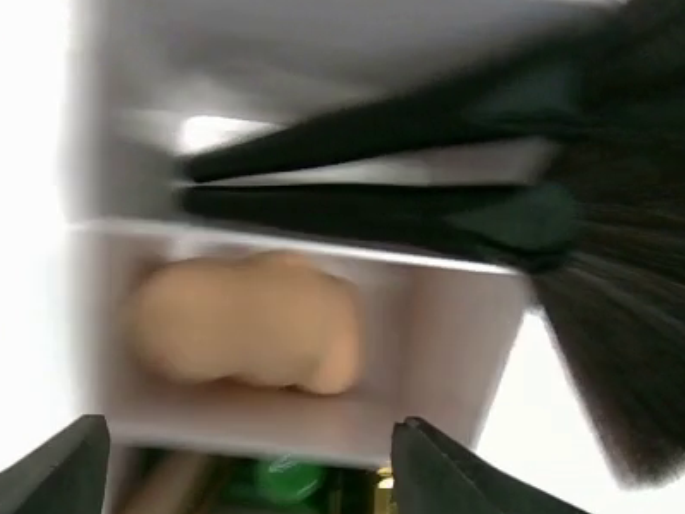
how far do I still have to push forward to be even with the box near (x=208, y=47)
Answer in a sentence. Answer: Along the gripper's pointing direction, the box near (x=208, y=47) lies ahead of the fingertips by 7.6 cm.
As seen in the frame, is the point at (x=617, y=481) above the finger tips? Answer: No.
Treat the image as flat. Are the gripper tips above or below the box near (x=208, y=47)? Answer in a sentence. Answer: The gripper tips appear below the box near (x=208, y=47) in the image.
